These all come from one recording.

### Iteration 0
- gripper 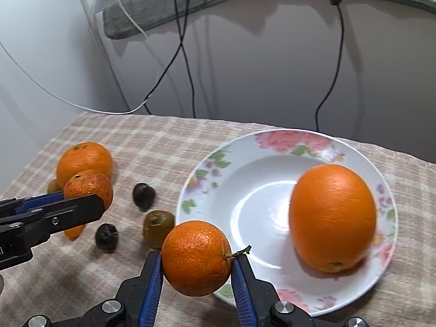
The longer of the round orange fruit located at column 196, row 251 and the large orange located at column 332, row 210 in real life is the large orange.
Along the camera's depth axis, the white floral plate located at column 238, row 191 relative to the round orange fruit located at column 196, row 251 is farther.

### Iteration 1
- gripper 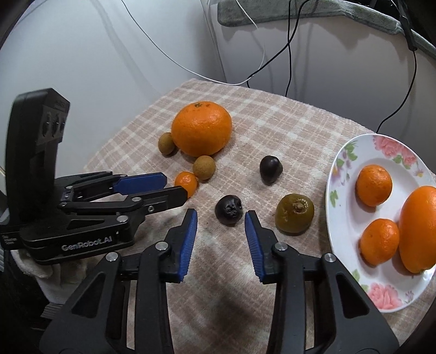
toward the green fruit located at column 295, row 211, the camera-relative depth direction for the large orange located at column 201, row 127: closer
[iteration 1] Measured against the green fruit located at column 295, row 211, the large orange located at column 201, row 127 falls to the left in the image.
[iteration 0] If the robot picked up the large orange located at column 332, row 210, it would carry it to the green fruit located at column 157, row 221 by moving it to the left in the frame.
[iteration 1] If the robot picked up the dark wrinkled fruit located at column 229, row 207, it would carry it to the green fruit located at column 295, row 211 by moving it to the right in the frame.
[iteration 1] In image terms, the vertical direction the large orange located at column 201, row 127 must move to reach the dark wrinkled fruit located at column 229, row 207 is down.
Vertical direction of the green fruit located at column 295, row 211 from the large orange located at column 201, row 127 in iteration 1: down
